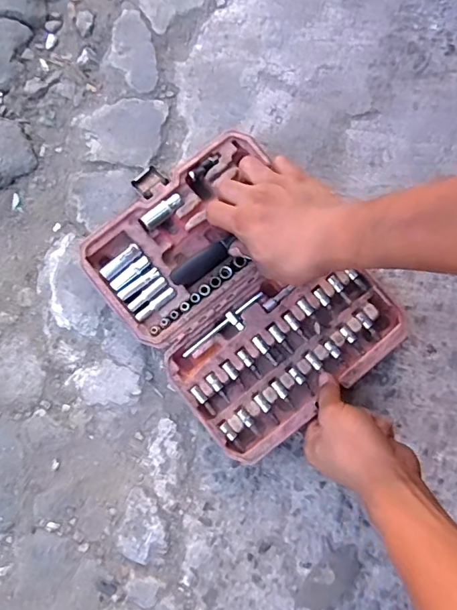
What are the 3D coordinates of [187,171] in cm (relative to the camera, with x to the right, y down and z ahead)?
(-4.7, -15.4, 54.8)

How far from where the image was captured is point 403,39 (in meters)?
0.608

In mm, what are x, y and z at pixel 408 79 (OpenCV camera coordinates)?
(225, -283, 597)

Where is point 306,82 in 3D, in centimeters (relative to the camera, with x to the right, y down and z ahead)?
(9.8, -27.8, 59.6)

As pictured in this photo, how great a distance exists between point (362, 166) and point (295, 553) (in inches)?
17.95

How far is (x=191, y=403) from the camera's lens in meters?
0.512

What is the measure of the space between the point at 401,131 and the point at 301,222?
0.264m

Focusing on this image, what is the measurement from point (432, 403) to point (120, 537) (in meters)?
0.385

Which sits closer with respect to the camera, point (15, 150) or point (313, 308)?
point (313, 308)

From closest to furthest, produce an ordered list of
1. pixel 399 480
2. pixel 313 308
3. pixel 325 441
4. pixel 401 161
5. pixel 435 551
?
pixel 435 551
pixel 399 480
pixel 325 441
pixel 313 308
pixel 401 161

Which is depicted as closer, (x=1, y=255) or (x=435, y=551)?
(x=435, y=551)

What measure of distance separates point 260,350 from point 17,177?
372mm

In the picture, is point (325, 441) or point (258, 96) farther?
point (258, 96)

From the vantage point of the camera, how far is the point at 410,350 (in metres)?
0.558

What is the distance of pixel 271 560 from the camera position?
1.727ft

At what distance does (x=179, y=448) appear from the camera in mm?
537

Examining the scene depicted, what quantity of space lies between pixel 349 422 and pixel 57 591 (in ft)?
1.251

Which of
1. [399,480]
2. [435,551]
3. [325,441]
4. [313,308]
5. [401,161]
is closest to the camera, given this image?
[435,551]

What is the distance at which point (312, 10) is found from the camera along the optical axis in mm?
611

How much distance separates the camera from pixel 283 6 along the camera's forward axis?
0.612 metres

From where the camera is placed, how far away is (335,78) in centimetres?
59.8

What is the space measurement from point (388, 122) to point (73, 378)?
0.490 metres

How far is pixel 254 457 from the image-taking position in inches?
19.58
